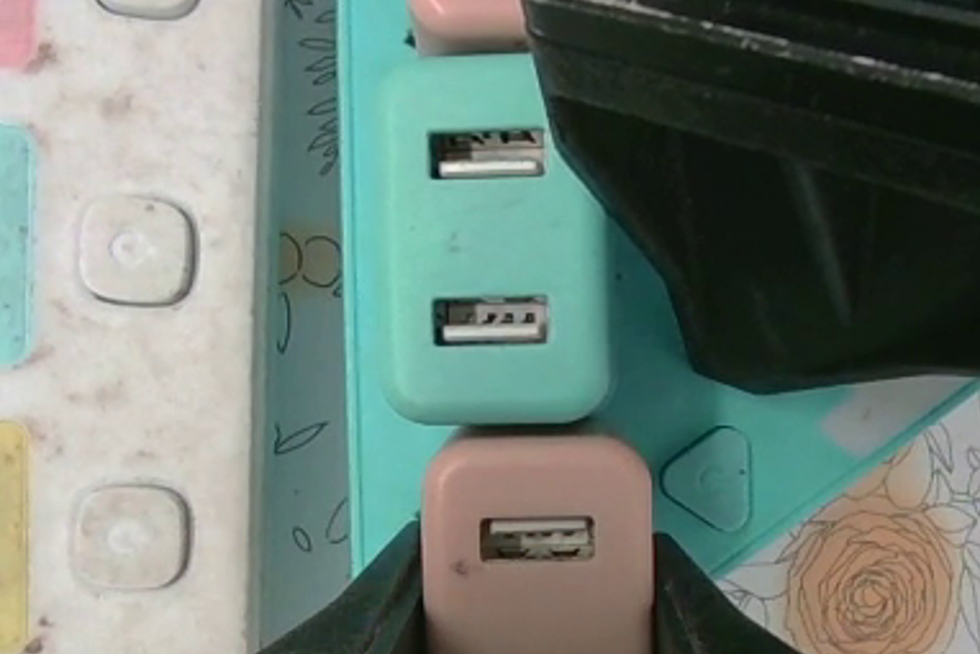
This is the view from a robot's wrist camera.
If the teal socket strip were picked up and set down at the brown-pink plug at <540, 619>, it would have traveled across the image to the left.
compared to the teal plug at <491, 232>, the teal socket strip is more to the right in this shot.
In image terms, the vertical direction the teal plug at <491, 232> must move to reach the brown-pink plug at <540, 619> is down.
Along the image's vertical axis, the teal socket strip is displaced from the teal plug at <491, 232> in this direction: down.
